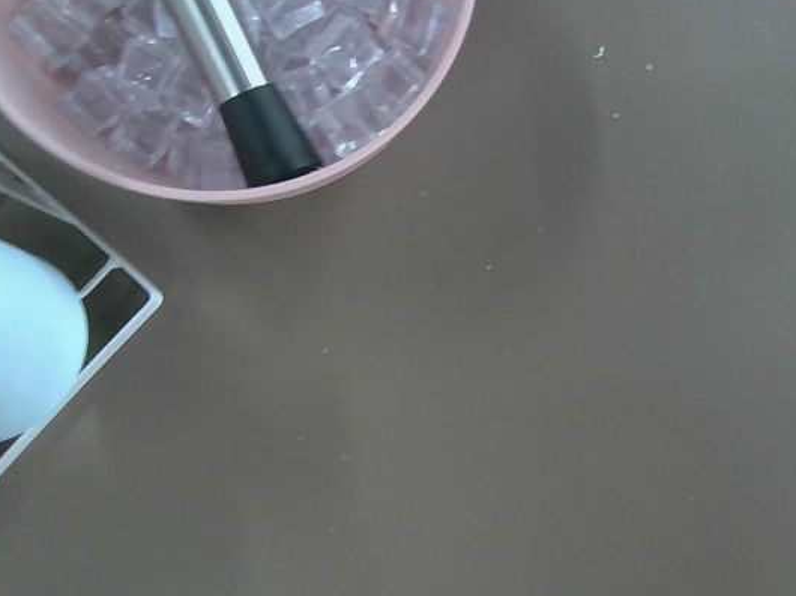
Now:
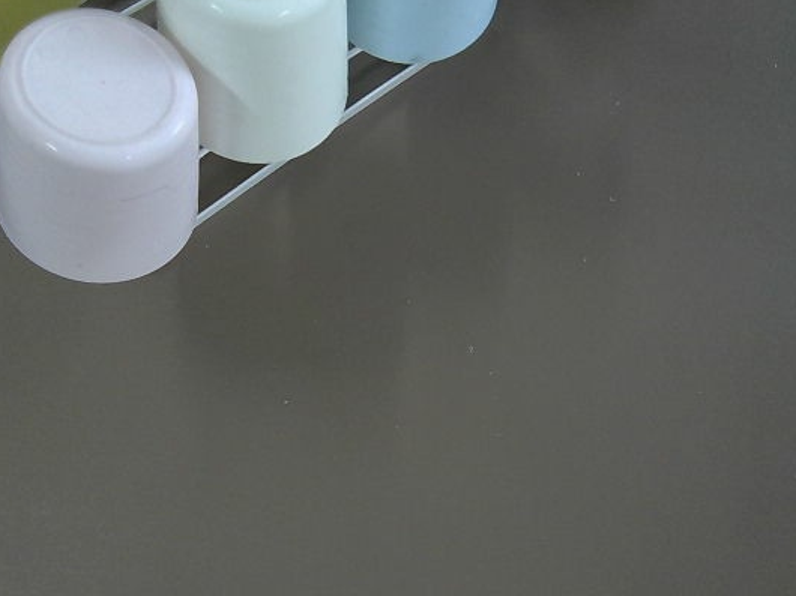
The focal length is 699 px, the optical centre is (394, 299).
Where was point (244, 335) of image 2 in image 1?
out of view
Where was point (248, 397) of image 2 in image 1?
out of view
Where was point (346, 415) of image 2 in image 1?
out of view
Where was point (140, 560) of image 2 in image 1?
out of view
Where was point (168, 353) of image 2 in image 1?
out of view
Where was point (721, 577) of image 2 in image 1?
out of view
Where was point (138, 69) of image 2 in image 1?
out of view
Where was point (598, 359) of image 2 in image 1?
out of view
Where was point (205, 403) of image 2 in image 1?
out of view
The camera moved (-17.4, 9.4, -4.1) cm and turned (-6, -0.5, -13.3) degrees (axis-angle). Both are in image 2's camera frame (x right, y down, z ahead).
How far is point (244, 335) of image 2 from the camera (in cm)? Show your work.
Match in image 1: out of view, so can't triangulate
Depth by eye ≈ 37.2 cm
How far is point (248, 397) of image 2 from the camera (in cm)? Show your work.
Match in image 1: out of view, so can't triangulate
Depth by eye ≈ 37.3 cm
